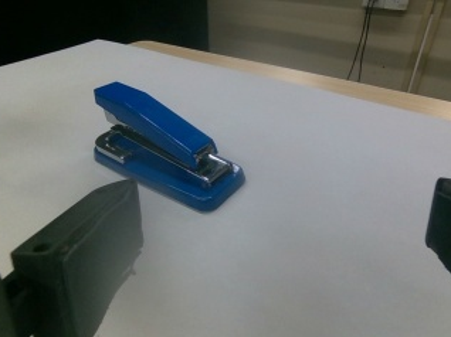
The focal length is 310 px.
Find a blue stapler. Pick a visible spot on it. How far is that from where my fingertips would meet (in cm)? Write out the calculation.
Where the fingertips would meet: pixel (280, 187), depth: about 11.2 cm
Blue stapler: pixel (153, 147), depth: about 23.6 cm
Forward = object depth - fingertip depth = 23.6 - 11.2 = 12.4 cm
Right of the fingertips: about -8.7 cm
Down from the fingertips: about -2.3 cm
Total distance = sqrt(forward^2 + right^2 + down^2) = sqrt(12.4^2 + (-8.7)^2 + (-2.3)^2) = 15.3 cm
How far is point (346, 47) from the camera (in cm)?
135.9
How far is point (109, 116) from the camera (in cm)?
25.8
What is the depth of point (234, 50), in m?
1.627
